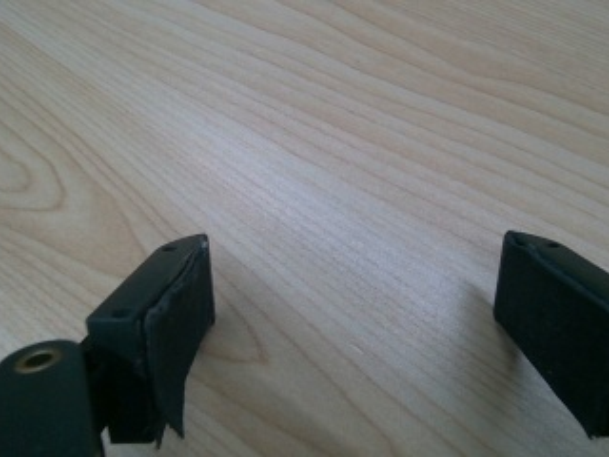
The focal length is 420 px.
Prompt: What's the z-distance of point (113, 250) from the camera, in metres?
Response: Approximately 0.126 metres

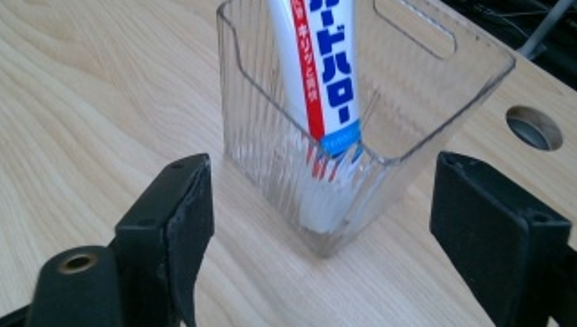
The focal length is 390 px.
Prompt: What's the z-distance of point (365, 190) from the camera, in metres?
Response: Approximately 0.166 metres

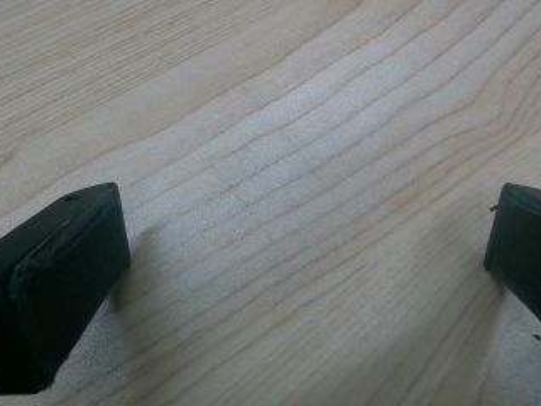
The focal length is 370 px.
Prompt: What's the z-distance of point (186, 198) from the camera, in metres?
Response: Approximately 0.105 metres

